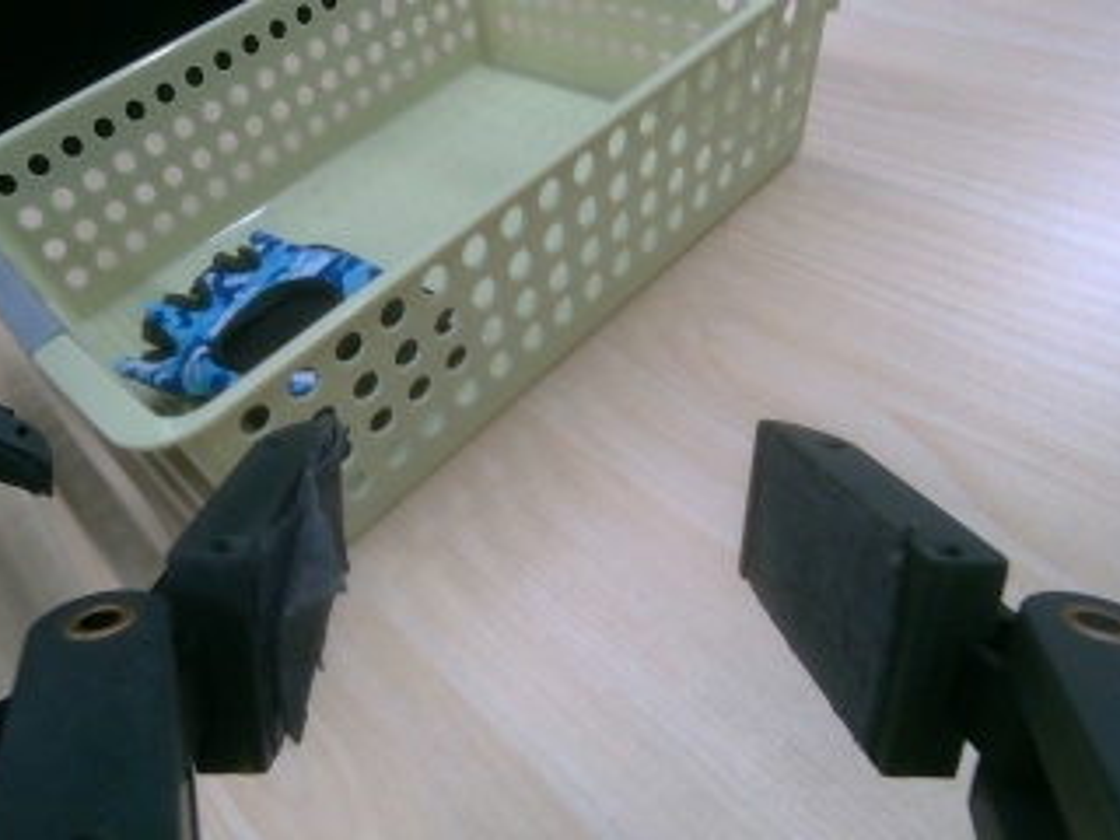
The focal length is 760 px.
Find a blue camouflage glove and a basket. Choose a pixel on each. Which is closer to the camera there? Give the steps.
Blue camouflage glove: at (278, 285), depth: about 29.0 cm
Basket: at (509, 145), depth: about 36.9 cm
Compare the depths: 29.0 < 36.9
Closer to the camera: blue camouflage glove
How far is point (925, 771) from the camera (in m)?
0.075
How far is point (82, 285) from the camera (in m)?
0.337
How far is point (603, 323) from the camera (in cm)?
28.1
